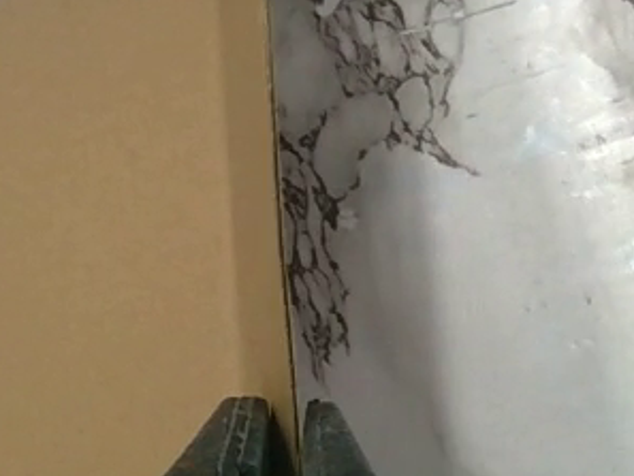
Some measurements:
<question>What's the range from the camera to pixel x=472, y=474?</question>
<answer>~195 mm</answer>
<question>Find out if pixel x=487, y=267 is farther than 85 mm from the camera</question>
<answer>Yep</answer>
<question>what is distance of pixel x=344, y=270 to the camera</question>
<answer>~215 mm</answer>
<question>Estimate the camera's range to pixel x=588, y=124.</question>
<answer>~201 mm</answer>
<question>distance from pixel x=551, y=156 to pixel x=472, y=474?</question>
<answer>~71 mm</answer>
